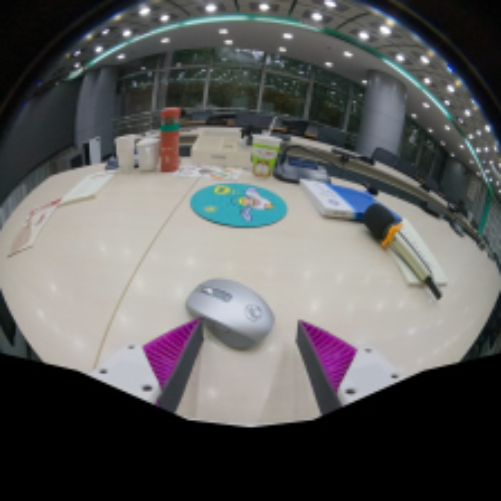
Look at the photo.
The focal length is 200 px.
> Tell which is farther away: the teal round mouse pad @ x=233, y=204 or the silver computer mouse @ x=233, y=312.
the teal round mouse pad
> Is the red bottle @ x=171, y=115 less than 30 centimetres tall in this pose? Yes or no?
yes
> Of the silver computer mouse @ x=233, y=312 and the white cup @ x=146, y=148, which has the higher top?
the white cup
